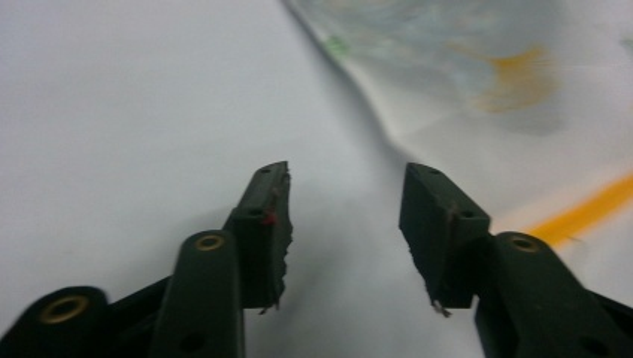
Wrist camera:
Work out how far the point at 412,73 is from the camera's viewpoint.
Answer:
8 inches.
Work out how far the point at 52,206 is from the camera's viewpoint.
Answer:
5 inches.
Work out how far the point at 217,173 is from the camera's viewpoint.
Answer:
6 inches.
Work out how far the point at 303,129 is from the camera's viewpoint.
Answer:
7 inches.
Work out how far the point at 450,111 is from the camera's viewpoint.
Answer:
7 inches.
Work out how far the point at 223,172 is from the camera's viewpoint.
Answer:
6 inches.
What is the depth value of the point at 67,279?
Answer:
5 inches.
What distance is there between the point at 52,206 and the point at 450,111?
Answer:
8 inches.
